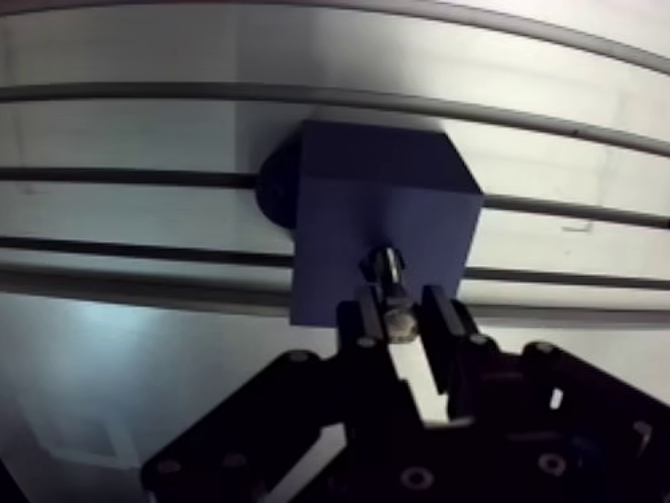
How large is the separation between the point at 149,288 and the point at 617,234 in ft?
0.98

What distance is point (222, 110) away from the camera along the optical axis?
24.7 centimetres

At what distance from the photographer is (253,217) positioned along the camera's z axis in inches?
11.12

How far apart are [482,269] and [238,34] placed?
0.656 ft

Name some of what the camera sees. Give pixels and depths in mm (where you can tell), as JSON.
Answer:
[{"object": "blue block", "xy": [340, 228], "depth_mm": 206}, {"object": "bolt", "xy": [387, 284]}]

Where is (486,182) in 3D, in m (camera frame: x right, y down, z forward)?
(0.084, -0.038, 0.274)

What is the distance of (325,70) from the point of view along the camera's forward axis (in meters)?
0.24

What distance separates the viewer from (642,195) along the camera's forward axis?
280 mm

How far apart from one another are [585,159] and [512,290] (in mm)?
98

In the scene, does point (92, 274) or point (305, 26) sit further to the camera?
point (92, 274)

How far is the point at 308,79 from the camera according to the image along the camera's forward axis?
0.24m

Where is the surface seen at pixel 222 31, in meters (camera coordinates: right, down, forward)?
(-0.052, -0.105, 0.225)

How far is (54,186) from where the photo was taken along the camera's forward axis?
0.27 m

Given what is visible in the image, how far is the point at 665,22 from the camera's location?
0.719 ft

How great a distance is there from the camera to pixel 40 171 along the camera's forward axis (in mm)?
265

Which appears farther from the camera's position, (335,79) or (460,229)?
(335,79)

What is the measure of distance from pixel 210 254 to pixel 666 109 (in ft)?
0.94
